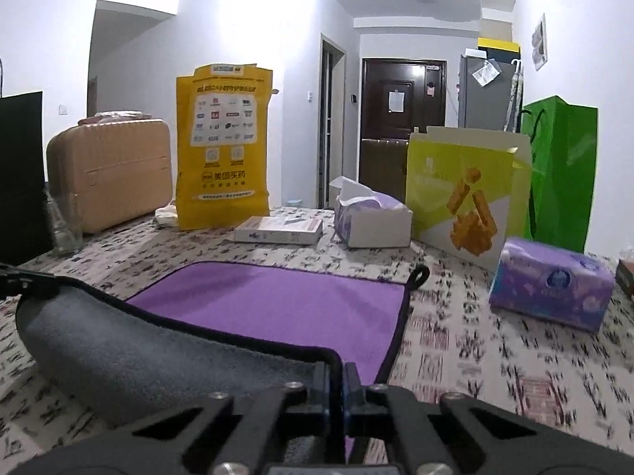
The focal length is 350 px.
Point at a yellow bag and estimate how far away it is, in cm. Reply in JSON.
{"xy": [223, 102], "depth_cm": 50.9}
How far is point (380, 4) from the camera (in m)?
3.14
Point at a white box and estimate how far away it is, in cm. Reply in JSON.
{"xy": [280, 229], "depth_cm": 52.9}
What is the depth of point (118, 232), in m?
0.61
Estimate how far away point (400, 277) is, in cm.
42.2
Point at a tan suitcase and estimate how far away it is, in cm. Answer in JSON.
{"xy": [114, 166], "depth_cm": 58.8}
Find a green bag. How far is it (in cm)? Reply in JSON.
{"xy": [562, 132], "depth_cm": 37.9}
